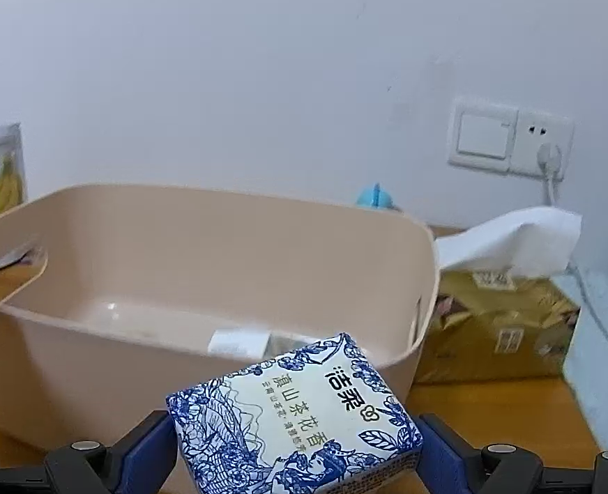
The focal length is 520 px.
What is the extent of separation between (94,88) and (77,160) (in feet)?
0.359

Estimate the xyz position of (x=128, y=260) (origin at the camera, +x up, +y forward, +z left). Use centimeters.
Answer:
(-1.0, 43.0, 15.0)

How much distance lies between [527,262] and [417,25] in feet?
1.215

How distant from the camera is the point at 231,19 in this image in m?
0.618

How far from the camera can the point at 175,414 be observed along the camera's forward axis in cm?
12.8

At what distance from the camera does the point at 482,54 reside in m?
0.619

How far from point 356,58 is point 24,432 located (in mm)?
558

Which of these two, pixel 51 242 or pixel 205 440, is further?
pixel 51 242

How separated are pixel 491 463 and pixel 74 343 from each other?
181 mm

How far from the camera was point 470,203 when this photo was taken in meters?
0.698

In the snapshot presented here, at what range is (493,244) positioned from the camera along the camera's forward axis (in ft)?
1.244

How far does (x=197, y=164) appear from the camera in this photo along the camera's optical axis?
695 millimetres

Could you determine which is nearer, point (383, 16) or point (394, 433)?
point (394, 433)

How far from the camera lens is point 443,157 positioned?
2.214 ft

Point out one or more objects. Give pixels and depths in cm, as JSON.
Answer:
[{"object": "beige plastic bin", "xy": [190, 216], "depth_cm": 40.7}, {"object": "gold tissue box", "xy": [494, 322], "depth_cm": 35.4}, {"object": "blue-and-white tissue pack", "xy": [293, 435], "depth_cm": 12.4}]

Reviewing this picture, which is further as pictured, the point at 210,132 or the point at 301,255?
the point at 210,132

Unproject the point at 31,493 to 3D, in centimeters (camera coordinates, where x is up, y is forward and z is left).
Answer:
(-4.3, 7.7, 5.0)

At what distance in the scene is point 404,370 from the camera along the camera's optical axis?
205mm
